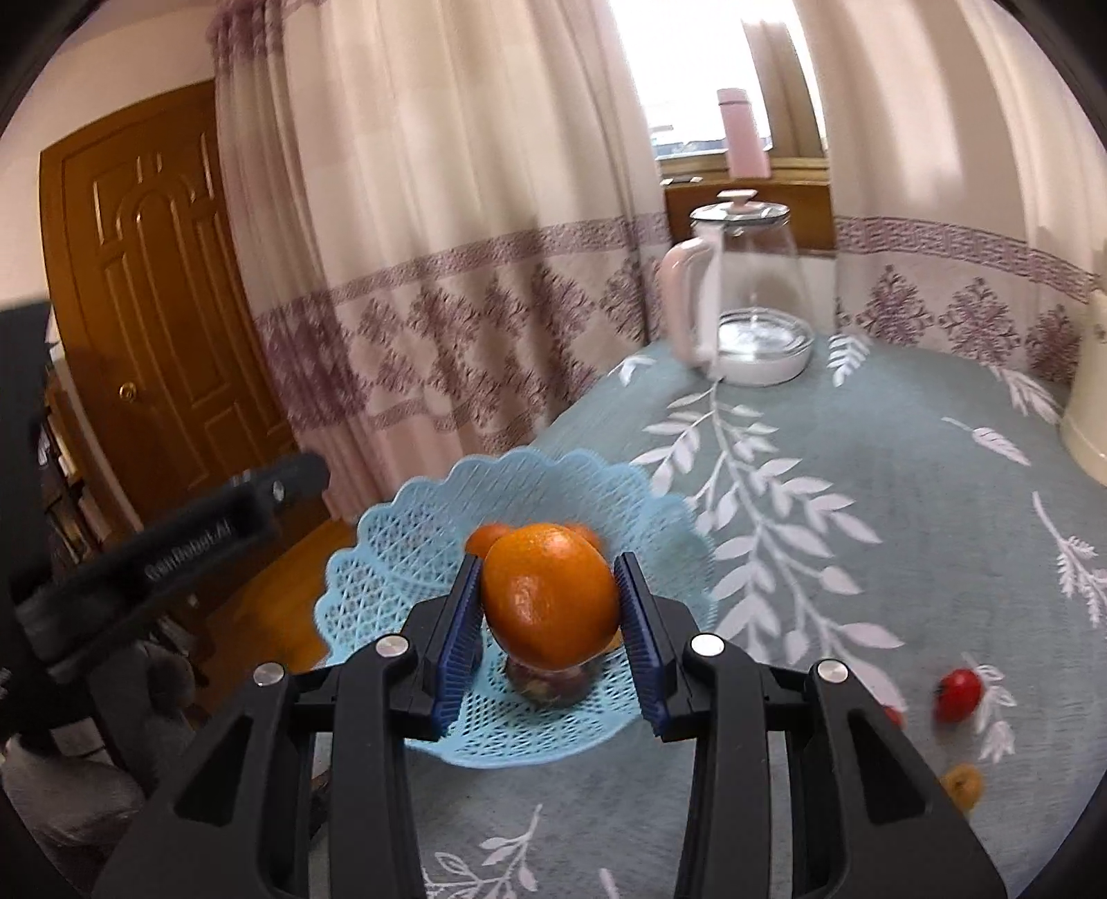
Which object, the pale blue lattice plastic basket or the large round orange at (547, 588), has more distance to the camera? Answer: The pale blue lattice plastic basket.
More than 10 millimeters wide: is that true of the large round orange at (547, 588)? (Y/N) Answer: Y.
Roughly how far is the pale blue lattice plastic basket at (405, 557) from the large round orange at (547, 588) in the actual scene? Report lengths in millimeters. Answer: Around 196 millimeters.
